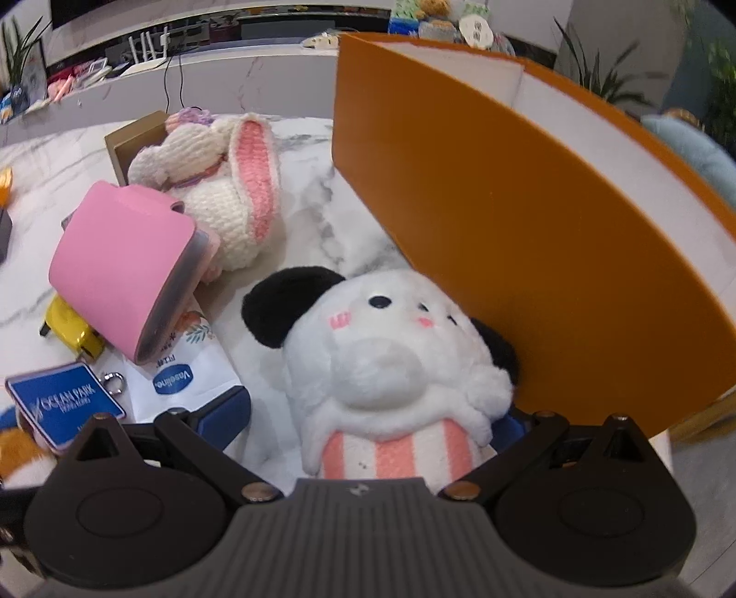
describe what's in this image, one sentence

A gripper is at a white plush toy with black ears on a tabletop, with an orange-sided box, a pink item, a knitted bunny and other small things around it.

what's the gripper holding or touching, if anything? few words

a white plush toy with black ears

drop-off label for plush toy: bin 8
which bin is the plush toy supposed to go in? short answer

bin 8

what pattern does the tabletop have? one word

Marble

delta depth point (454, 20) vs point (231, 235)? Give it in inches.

About 31.2 inches.

